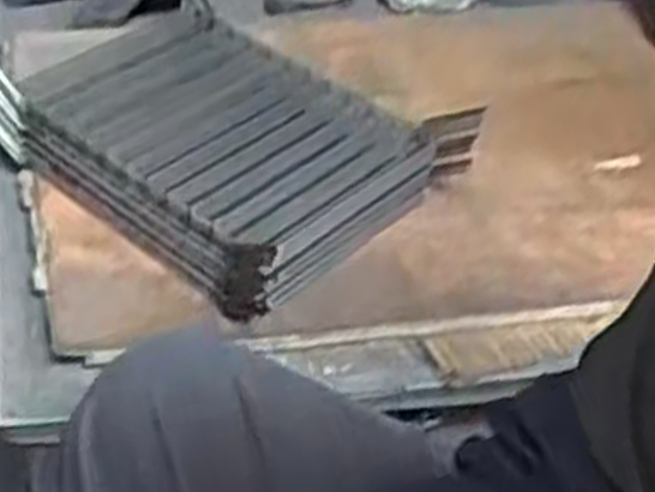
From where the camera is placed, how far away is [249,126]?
84.2cm

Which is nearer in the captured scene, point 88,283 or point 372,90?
point 88,283

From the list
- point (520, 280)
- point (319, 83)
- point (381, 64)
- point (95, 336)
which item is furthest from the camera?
point (381, 64)

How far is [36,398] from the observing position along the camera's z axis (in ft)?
2.343

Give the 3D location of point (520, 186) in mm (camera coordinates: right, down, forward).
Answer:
(145, -46, 912)

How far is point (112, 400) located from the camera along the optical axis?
65.1cm

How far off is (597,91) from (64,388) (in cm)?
54.9

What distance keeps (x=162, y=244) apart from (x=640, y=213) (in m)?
0.363

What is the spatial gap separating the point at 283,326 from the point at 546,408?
321 mm

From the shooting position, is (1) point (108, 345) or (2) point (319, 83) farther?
(2) point (319, 83)

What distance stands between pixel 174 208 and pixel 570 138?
1.211 feet

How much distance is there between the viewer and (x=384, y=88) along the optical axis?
1.005m

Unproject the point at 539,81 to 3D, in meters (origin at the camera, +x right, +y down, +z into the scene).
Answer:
(0.186, -0.145, 1.055)

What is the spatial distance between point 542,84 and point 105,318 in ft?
1.583

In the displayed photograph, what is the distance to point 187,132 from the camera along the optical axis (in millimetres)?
812

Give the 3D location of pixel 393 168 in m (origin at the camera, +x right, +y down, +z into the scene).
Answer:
(0.046, -0.054, 0.840)

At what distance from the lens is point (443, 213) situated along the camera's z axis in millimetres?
872

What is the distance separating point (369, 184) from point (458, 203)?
88 millimetres

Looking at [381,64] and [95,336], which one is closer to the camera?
[95,336]

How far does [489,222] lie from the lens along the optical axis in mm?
880

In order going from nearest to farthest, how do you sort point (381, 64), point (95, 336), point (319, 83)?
point (95, 336) → point (319, 83) → point (381, 64)

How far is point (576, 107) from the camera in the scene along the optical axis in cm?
102.4

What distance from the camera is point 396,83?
101.6 cm
